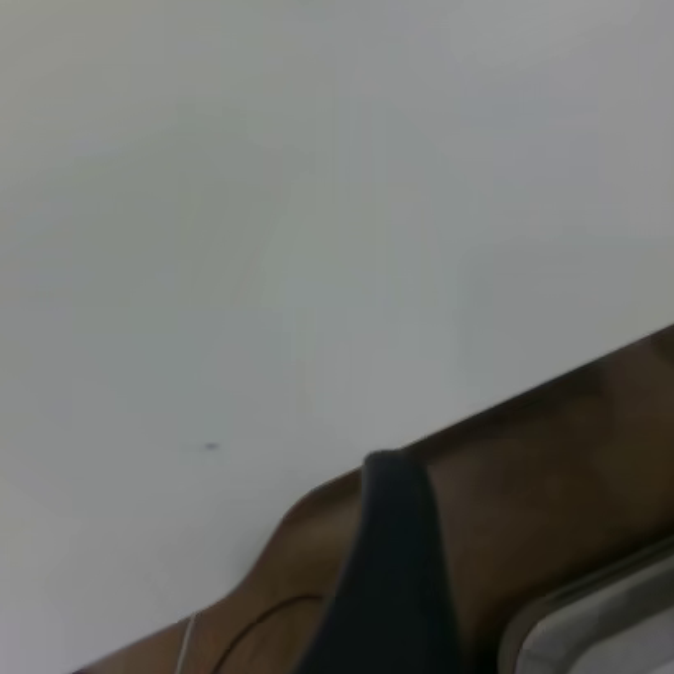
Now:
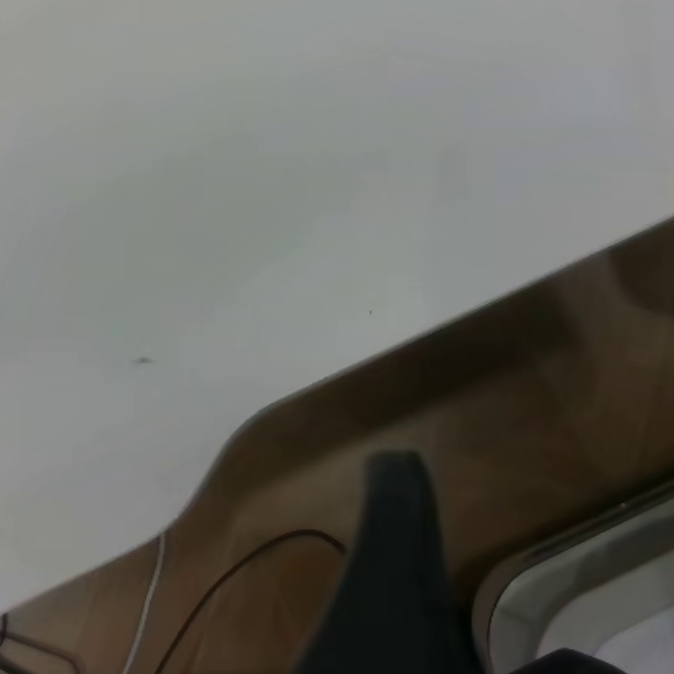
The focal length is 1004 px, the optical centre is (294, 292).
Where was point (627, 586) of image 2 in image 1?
[644, 633]
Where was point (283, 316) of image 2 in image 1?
[327, 425]
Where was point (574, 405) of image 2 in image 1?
[597, 452]
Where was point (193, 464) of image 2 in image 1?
[249, 555]
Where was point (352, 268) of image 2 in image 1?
[386, 384]
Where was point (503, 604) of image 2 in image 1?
[529, 644]
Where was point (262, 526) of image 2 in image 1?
[297, 565]
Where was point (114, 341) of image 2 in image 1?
[181, 446]
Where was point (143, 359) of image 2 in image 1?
[207, 462]
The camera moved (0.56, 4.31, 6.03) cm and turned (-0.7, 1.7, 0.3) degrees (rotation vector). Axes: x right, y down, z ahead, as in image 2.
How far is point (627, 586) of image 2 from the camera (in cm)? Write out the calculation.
Match in image 1: (644, 633)
Lens distortion: small
Corrected for the turn = (644, 633) rotated by (0.7, -1.7, -0.3) degrees = (611, 614)
Parallax in y = 614 - 586 = 28 px
Pixels from centre = 614 - 292 = 322 px
Depth = (focal length * move down - pixels from centre * move ahead) / parallax = (1004 * 4.31 - 322 * 6.03) / 28 = (4327.24 - 1941.66) / 28 = 2385.58 / 28 = 85.2 cm
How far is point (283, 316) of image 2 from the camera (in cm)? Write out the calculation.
Match in image 1: (327, 425)
Lens distortion: small
Corrected for the turn = (327, 425) rotated by (0.7, -1.7, -0.3) degrees = (298, 412)
Parallax in y = 412 - 316 = 96 px
Pixels from centre = 412 - 292 = 120 px
Depth = (focal length * move down - pixels from centre * move ahead) / parallax = (1004 * 4.31 - 120 * 6.03) / 96 = (4327.24 - 723.6) / 96 = 3603.64 / 96 = 37.5 cm
